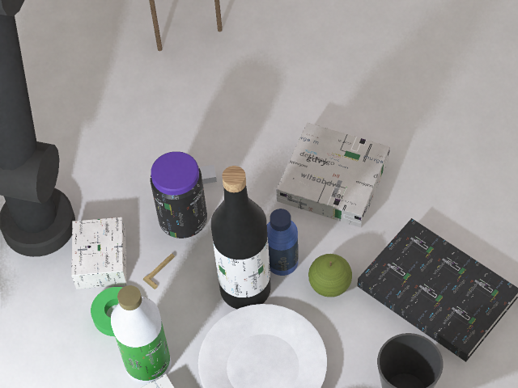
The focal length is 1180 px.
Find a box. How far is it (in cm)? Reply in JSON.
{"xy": [99, 253], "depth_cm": 174.3}
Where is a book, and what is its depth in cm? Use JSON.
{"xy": [438, 288], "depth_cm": 170.9}
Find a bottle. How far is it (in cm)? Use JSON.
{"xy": [140, 336], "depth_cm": 154.8}
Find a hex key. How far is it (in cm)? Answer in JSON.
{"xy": [156, 271], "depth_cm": 176.4}
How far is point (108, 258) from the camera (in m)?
1.738
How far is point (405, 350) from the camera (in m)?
1.617
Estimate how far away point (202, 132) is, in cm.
190.9
